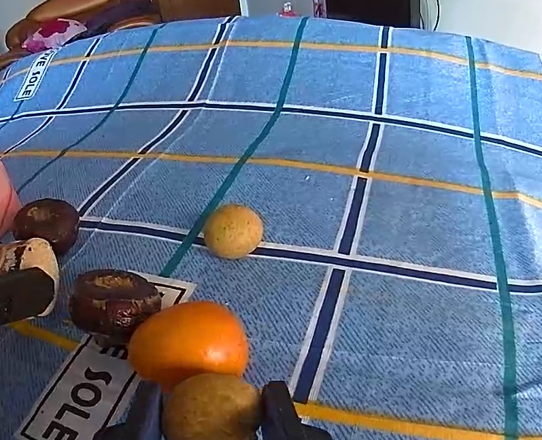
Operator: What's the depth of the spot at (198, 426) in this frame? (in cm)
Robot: Close to 9.9 cm.
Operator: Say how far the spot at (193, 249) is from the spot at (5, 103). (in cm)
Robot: Straight line: 39.8 cm.
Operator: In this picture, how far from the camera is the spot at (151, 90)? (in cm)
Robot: I'd say 36.9 cm.
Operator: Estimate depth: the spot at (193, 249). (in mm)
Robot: It's roughly 206 mm from the lens.
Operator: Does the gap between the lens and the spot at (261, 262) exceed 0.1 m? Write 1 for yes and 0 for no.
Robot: 1
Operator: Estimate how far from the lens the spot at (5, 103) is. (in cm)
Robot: The camera is 42.9 cm from the spot at (5, 103).
